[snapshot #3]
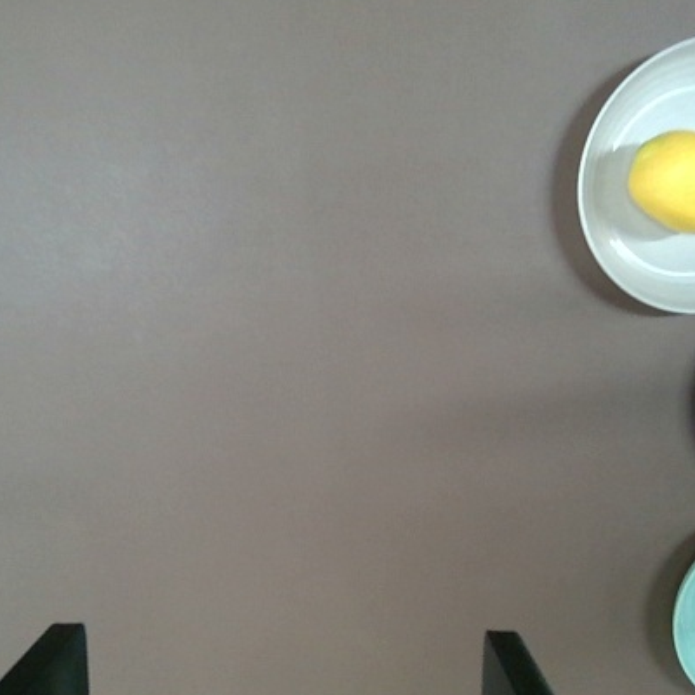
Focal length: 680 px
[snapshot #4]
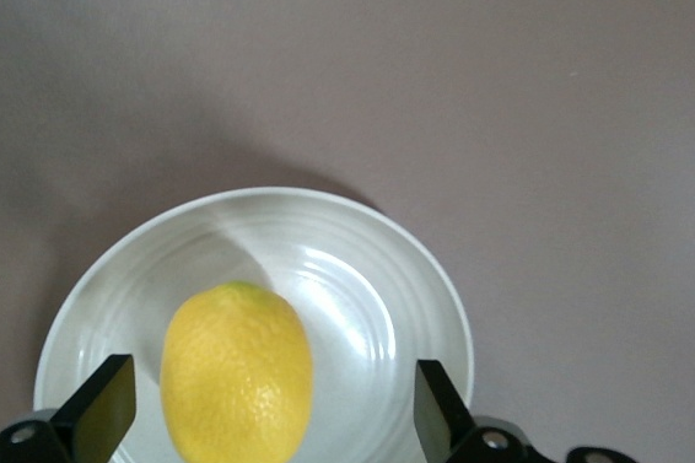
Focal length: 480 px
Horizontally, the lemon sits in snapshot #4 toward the left.
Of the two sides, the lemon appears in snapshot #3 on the right.
